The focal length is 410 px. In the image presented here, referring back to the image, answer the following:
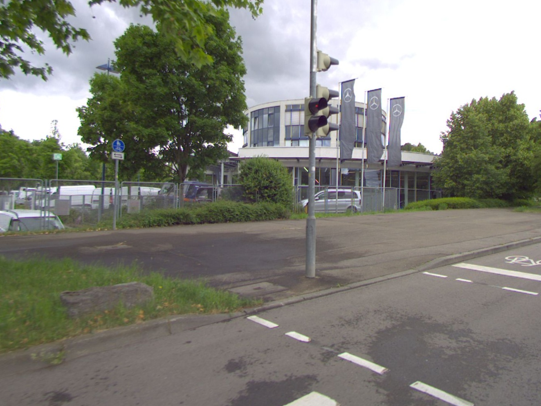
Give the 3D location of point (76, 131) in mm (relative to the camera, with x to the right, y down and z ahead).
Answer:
(-10655, -3760, 22005)

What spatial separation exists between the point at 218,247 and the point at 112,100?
1036 cm

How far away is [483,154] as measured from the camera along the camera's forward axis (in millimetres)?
34283

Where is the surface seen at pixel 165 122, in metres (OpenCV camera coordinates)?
(-4.37, -3.19, 16.67)

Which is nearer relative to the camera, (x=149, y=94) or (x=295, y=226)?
(x=295, y=226)

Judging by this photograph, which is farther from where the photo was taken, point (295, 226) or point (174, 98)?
point (174, 98)

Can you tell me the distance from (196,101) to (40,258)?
10.2 m

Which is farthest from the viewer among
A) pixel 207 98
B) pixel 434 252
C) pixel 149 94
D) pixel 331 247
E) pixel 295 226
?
pixel 207 98

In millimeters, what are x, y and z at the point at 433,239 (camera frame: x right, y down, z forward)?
(4378, 928, 11033)

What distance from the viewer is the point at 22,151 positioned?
39.5 metres

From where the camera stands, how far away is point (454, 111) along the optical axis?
3706cm

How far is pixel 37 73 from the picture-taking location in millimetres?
7587

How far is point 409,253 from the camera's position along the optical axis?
340 inches

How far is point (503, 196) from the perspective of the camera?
41.9m

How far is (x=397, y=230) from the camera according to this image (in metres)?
13.4

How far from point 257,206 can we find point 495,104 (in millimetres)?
34458

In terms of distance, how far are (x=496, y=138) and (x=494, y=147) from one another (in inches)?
268

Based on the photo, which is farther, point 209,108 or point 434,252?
point 209,108

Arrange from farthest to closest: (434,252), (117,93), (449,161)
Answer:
(449,161) > (117,93) > (434,252)

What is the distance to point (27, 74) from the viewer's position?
757cm

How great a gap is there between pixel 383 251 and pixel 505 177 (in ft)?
108

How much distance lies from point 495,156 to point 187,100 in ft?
101

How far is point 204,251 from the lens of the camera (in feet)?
30.0
